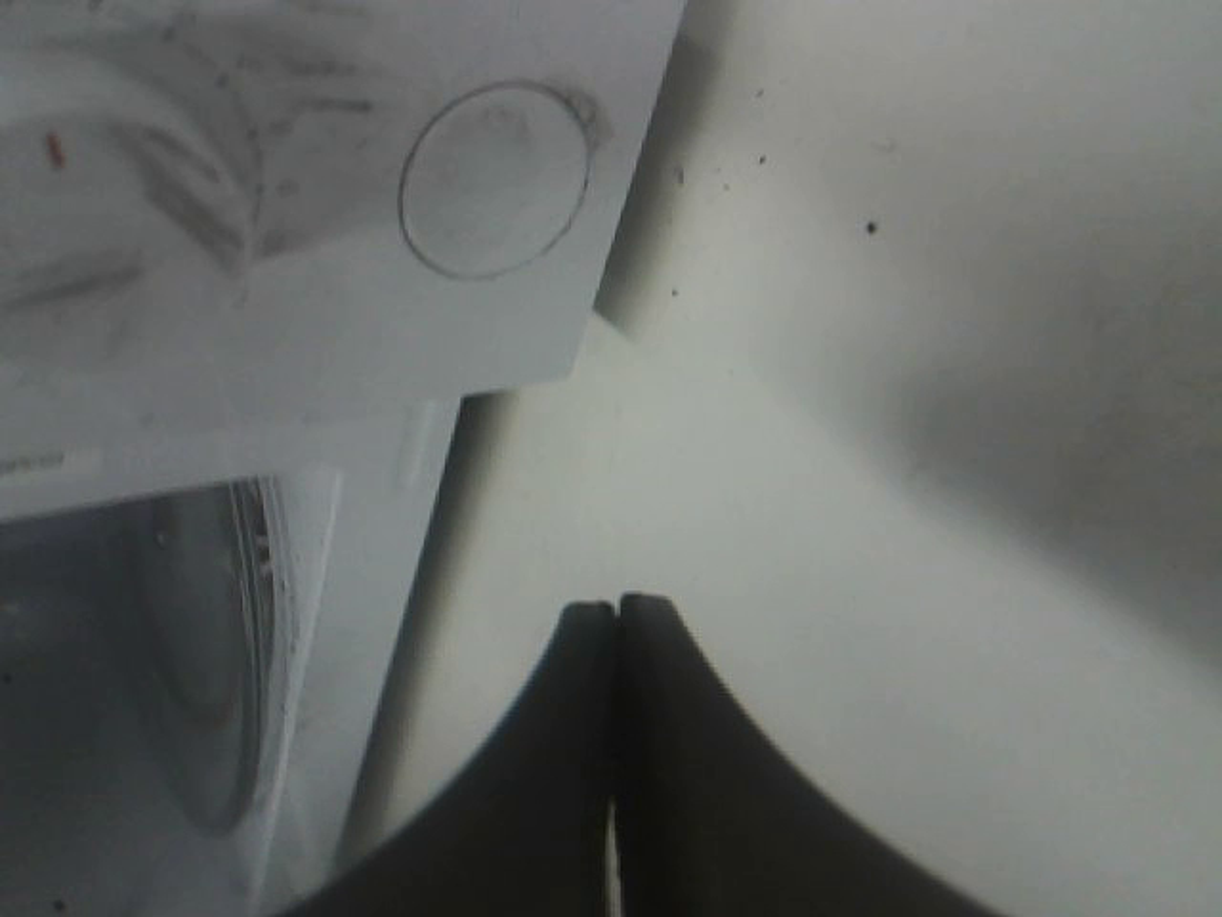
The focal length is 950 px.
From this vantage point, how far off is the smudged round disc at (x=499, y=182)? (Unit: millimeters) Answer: 158 millimeters
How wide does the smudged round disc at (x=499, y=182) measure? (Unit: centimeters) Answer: 3.4 centimeters
